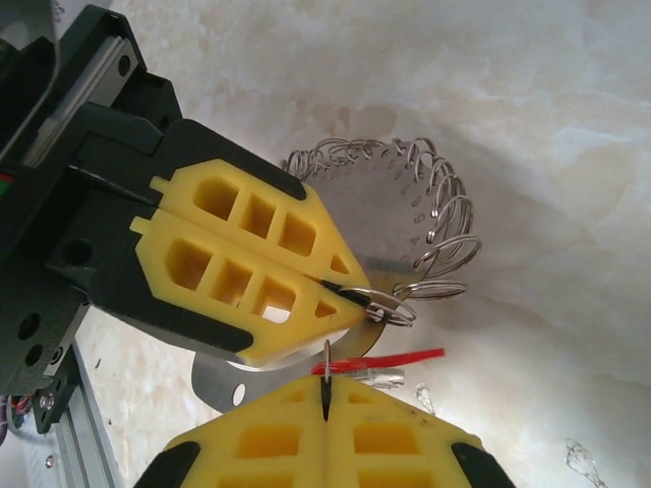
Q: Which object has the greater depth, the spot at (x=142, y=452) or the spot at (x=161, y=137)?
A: The spot at (x=142, y=452).
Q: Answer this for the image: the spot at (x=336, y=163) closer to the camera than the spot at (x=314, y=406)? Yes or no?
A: No.
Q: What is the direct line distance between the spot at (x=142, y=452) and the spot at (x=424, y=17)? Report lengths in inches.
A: Around 12.0 inches.
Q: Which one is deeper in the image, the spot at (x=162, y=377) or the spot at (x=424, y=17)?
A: The spot at (x=162, y=377).
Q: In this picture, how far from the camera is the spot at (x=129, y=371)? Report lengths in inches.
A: Around 11.6 inches.
